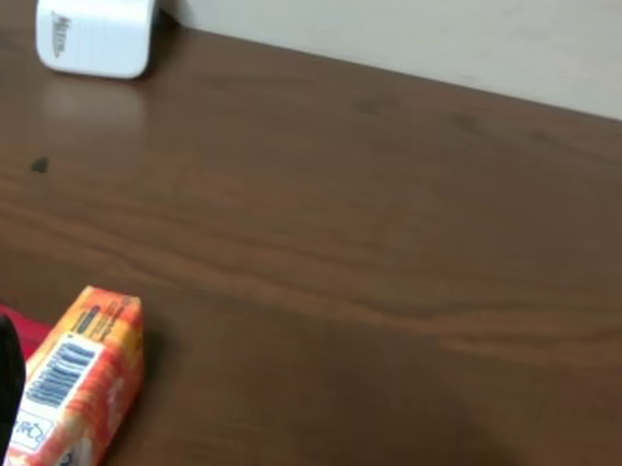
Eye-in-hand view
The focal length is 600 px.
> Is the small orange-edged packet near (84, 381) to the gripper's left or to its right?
left
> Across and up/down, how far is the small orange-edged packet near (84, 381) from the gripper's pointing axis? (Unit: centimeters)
8.1 cm left, then 9.0 cm down
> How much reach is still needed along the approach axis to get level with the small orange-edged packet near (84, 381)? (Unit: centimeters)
approximately 8.3 cm
